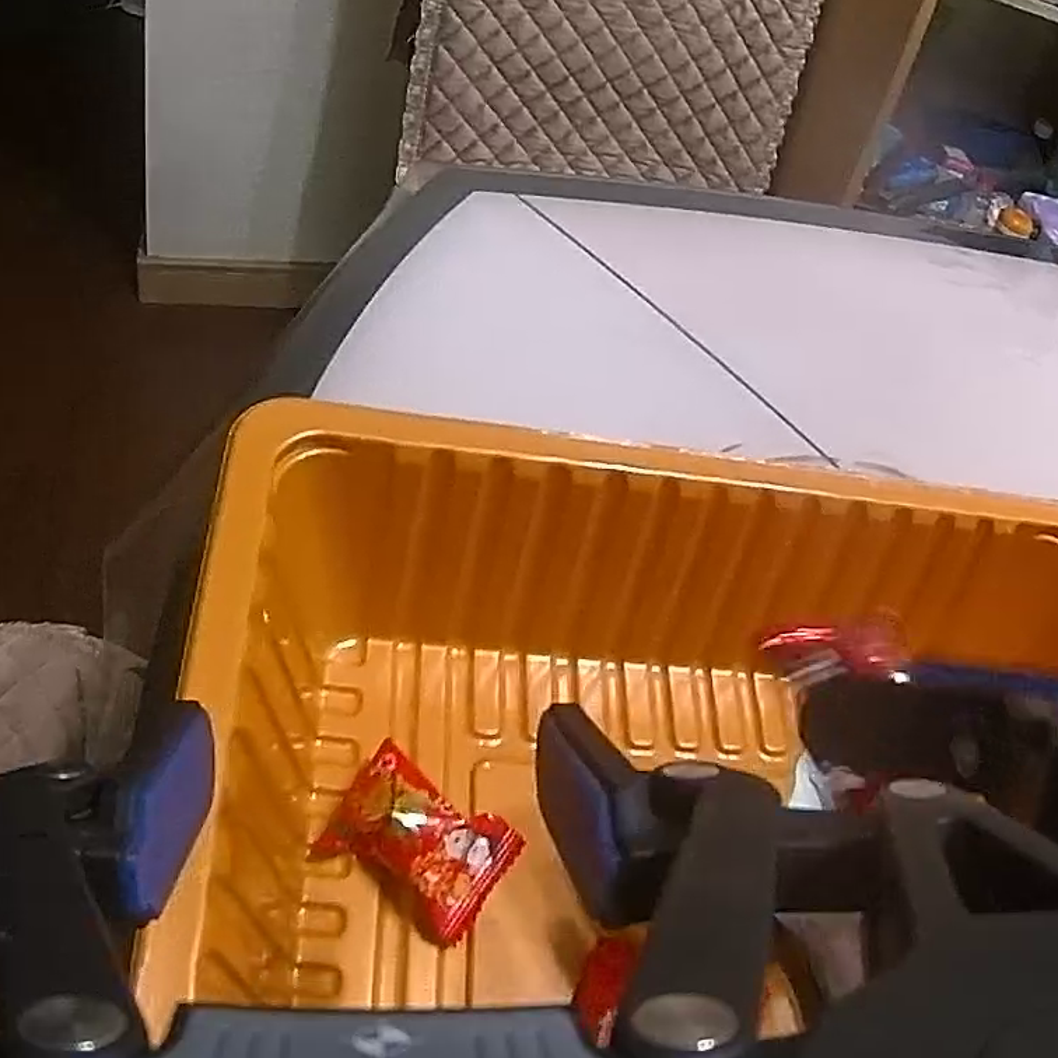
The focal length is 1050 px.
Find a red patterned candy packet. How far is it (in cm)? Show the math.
Position in the image: (448, 857)
Edges: (345, 793), (489, 894)
Span in the image = sqrt((489 - 345)^2 + (894 - 793)^2) = 176 px
Actual span ≈ 4.4 cm
Depth = focal length * actual span / span in the image = 1050 * 4.4 / 176 = 26.2 cm
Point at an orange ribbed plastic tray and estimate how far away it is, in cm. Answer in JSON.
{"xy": [417, 578], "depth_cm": 29.2}
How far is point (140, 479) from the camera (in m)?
1.295
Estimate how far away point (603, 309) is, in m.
0.429
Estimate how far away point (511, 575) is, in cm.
29.0
